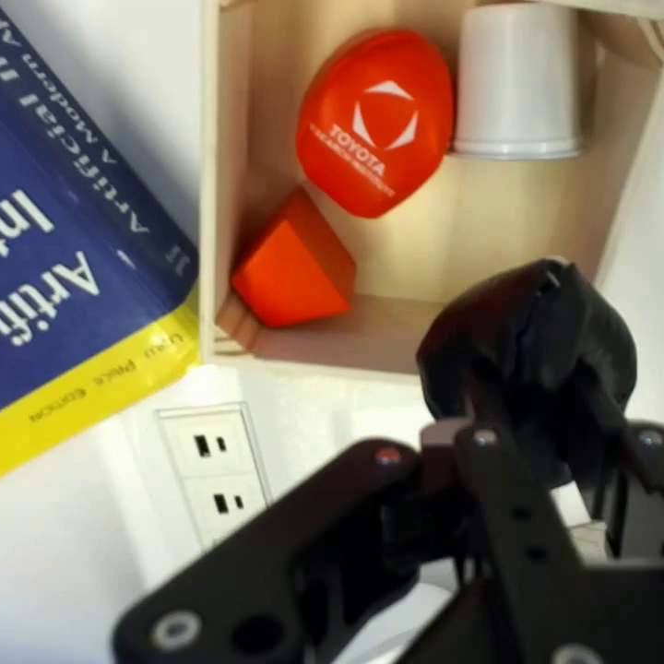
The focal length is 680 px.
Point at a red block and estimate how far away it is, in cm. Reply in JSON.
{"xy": [296, 262], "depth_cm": 23.5}
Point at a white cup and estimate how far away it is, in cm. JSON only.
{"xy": [517, 78], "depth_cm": 21.1}
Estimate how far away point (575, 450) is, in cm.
15.3
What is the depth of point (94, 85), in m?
0.24
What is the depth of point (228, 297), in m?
0.23
